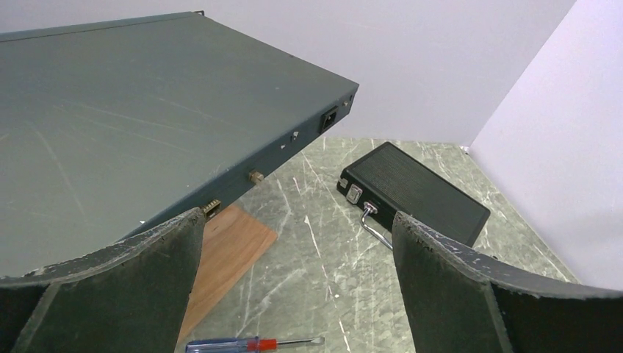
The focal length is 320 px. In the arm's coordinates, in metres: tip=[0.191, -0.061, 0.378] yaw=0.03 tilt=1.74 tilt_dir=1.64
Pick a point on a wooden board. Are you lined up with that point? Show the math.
Wooden board: pixel (239, 238)
Where the gripper would land if it went straight down: (277, 269)
Gap right in the image ≈ -0.028 m
Gap up in the image ≈ 0.250 m
Image right, in the arm's axes = (cos(yaw), sin(yaw)) = (cos(0.03), sin(0.03)) = (1.000, 0.030)
Image up, in the arm's axes = (-sin(yaw), cos(yaw)) = (-0.030, 1.000)
Move = gap right · image right + gap up · image up = -0.028 · (1.000, 0.030) + 0.250 · (-0.030, 1.000) = (-0.036, 0.249) m
New position = tip + move = (0.191, -0.061) + (-0.036, 0.249) = (0.155, 0.188) m
Length of the move = √((-0.036)² + 0.249²) = 0.252 m
Lined up (within 0.02 m)? 0.252 ≥ 0.02, so no
